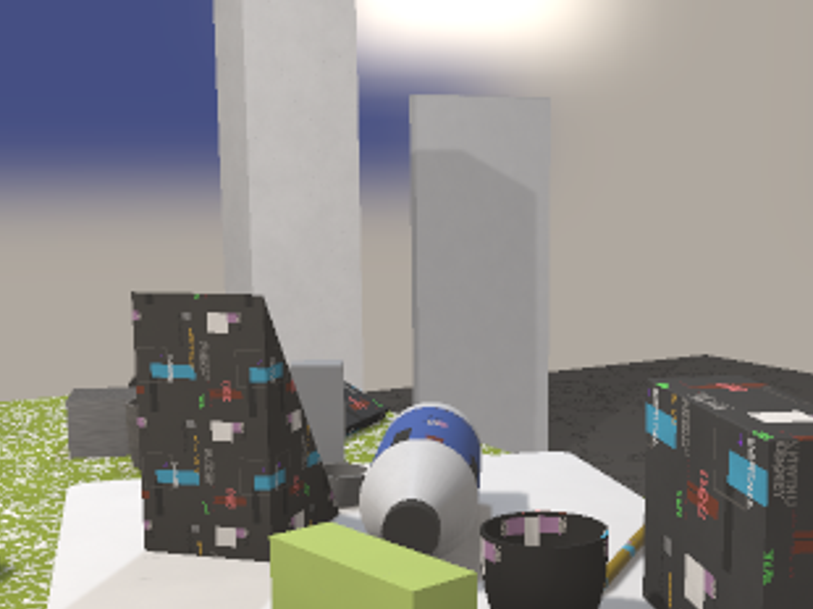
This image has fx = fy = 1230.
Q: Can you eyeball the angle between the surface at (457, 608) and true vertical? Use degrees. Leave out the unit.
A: 0
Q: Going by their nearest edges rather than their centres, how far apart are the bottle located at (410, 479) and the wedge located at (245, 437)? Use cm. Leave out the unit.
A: 3
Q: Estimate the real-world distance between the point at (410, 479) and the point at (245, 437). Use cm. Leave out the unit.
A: 10
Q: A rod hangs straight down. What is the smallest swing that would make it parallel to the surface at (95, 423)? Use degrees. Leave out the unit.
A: 0
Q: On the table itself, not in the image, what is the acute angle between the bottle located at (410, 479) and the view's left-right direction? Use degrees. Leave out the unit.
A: 85
